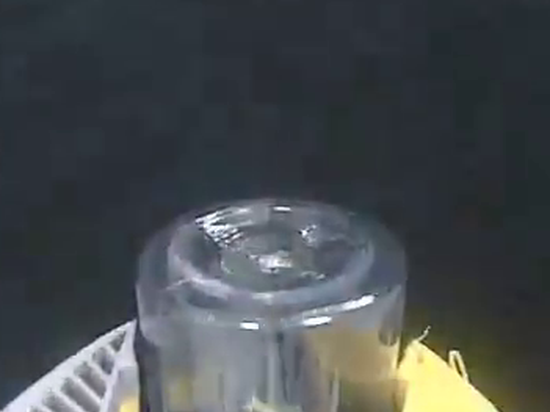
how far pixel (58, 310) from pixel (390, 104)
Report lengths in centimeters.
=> Roughly 10.8 cm
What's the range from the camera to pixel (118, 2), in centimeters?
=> Roughly 18.8 cm
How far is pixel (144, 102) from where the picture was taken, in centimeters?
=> Roughly 18.9 cm
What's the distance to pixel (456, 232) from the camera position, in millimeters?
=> Roughly 211 mm
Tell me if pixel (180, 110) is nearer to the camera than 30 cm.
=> Yes
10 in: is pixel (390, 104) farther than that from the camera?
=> No
